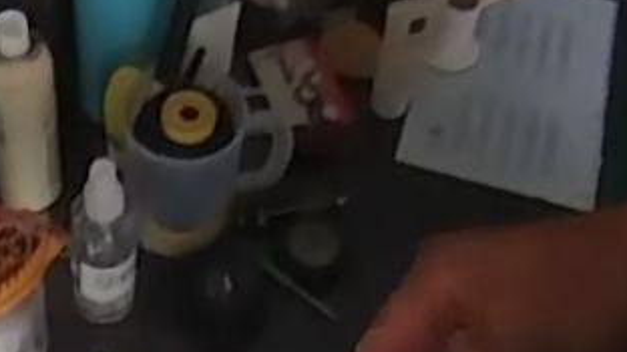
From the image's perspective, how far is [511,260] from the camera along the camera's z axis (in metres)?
0.46

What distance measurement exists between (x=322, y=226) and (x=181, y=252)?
0.320 ft

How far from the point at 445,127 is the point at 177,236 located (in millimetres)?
230

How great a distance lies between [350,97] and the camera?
88.8cm

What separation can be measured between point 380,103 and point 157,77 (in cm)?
22.4

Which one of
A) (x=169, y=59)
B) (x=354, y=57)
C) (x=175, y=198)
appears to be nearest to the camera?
(x=169, y=59)

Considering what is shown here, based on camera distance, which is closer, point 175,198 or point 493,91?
point 175,198

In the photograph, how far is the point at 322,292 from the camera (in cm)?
79.5

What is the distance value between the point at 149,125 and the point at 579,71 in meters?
0.39

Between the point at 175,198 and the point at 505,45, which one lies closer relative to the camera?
the point at 175,198

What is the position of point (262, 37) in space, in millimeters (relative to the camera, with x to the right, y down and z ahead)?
(-40, -107, 912)

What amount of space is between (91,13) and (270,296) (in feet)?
0.74

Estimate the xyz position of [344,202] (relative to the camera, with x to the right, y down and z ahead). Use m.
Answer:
(0.021, 0.018, 0.832)

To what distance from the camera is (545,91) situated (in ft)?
3.07

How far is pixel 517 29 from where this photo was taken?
3.196 feet

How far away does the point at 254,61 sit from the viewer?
0.91 m

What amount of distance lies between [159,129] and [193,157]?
0.03 metres

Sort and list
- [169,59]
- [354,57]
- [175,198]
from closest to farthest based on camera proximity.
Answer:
[169,59]
[175,198]
[354,57]

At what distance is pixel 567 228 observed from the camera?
0.47 meters

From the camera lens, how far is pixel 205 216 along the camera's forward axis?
2.623 ft

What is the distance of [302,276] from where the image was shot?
792 mm

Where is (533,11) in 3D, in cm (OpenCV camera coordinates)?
(17.7, -13.4, 98.2)

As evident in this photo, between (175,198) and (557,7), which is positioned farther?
(557,7)
